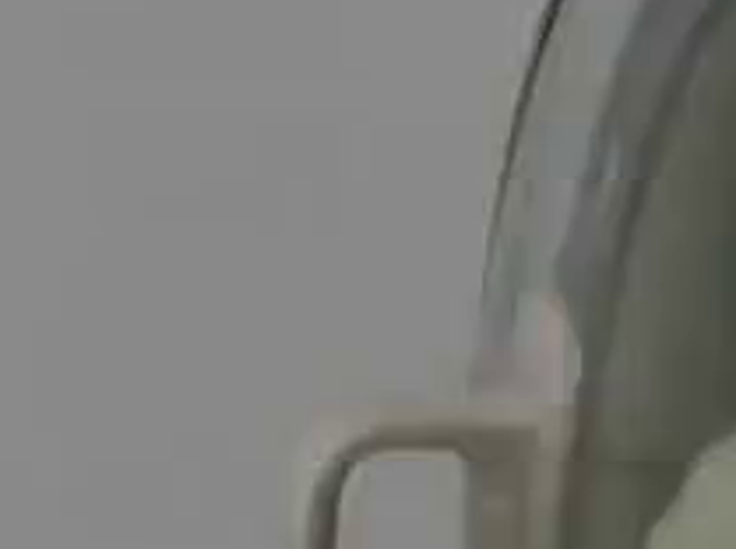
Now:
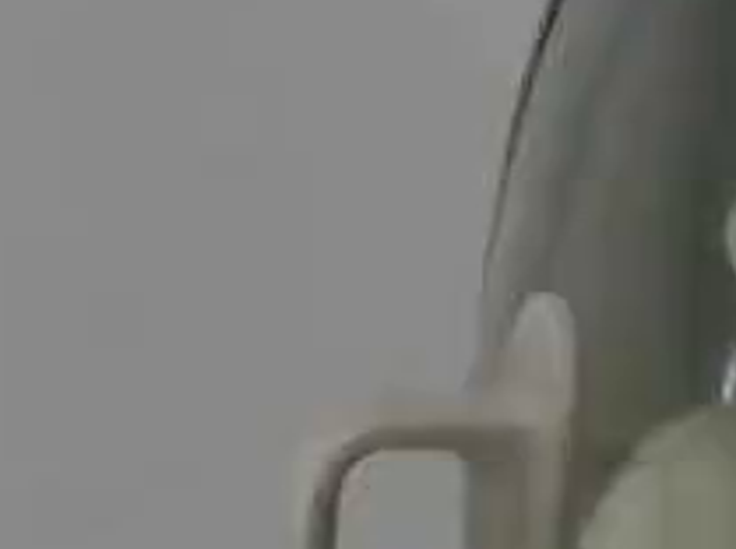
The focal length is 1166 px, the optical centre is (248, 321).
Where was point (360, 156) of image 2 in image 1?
[415, 159]
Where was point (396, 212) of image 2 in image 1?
[449, 216]
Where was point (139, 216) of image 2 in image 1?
[193, 214]
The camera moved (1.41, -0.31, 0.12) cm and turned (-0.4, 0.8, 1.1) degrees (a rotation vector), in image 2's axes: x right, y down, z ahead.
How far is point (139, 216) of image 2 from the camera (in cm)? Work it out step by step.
Same point in image 1: (193, 214)
Lens distortion: small
Corrected for the turn = (193, 214) rotated by (0.4, -0.8, -1.1) degrees = (175, 207)
Parallax in x = 175 − 139 = 36 px
Pixels from centre = 175 − 248 = -73 px
Depth = (focal length × move right − pixels from centre × move ahead) / parallax = (1166 × 1.41 − (-73) × 0.12) / 36 = (1644.06 − (-8.76)) / 36 = 1652.82 / 36 = 45.9 cm
